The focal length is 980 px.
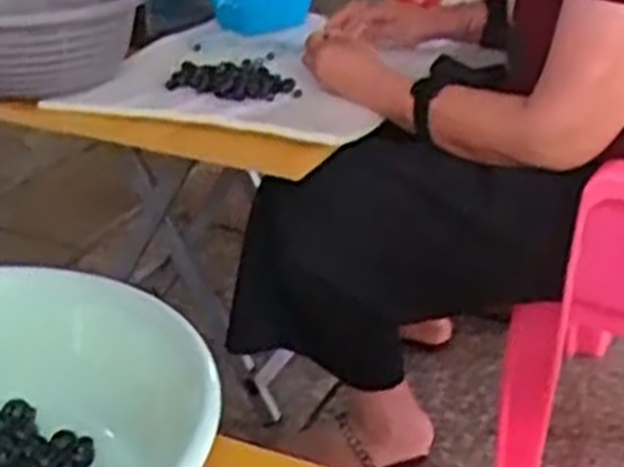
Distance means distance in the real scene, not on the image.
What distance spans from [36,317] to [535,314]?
73.3cm

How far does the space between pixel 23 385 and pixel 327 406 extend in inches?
36.25

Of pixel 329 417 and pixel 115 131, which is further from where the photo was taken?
pixel 329 417

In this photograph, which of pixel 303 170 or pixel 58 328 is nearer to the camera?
pixel 58 328

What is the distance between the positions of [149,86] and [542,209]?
565 mm

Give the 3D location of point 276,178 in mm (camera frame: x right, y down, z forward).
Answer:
(-40, -62, 1092)

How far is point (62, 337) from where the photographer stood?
1.964 ft

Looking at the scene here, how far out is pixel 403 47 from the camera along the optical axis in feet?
5.055

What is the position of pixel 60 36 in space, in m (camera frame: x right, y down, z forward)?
(-0.311, -0.244, 1.201)

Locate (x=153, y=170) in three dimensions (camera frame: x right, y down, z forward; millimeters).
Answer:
(-233, -94, 1434)

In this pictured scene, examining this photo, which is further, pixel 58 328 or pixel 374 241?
pixel 374 241

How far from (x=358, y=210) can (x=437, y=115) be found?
15.0 cm

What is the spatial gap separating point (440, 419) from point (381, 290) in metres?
0.469

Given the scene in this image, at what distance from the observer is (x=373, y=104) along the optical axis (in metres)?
1.235

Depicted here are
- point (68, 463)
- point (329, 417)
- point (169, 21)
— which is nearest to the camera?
point (68, 463)

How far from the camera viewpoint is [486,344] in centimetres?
164.2

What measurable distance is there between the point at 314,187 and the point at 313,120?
20.9 cm

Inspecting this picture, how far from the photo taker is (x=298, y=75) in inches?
51.79

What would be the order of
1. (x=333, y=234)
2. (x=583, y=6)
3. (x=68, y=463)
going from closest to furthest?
(x=68, y=463)
(x=583, y=6)
(x=333, y=234)

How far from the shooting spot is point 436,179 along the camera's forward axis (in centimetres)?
111.8

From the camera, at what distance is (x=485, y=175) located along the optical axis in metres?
1.085

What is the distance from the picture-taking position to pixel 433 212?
1117mm

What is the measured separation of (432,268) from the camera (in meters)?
1.124
